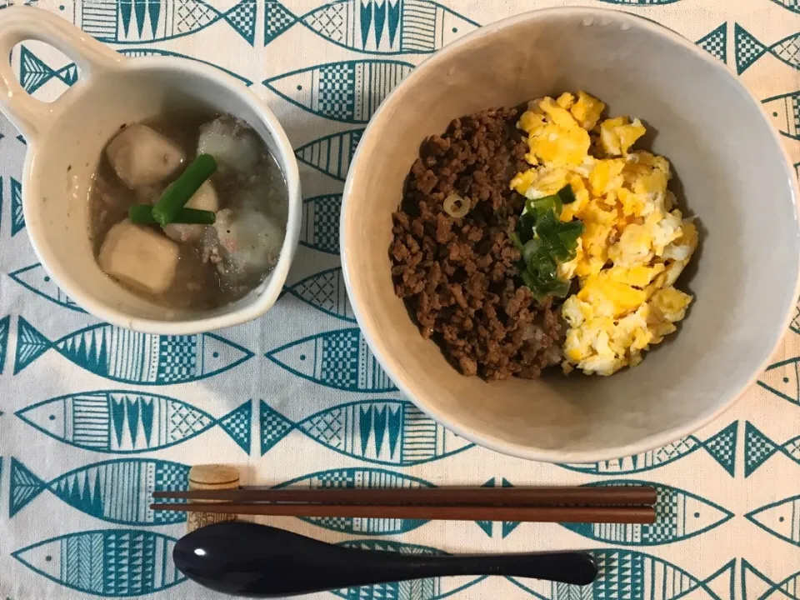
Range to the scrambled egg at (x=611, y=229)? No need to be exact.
367 millimetres from the camera.
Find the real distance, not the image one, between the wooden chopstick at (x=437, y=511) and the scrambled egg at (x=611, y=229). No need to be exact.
My estimate is 143 millimetres.
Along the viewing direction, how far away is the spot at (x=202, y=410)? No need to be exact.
It's 395 millimetres away.
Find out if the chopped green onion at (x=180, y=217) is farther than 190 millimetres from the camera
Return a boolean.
True
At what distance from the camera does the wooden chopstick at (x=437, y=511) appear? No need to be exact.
About 382 millimetres from the camera.
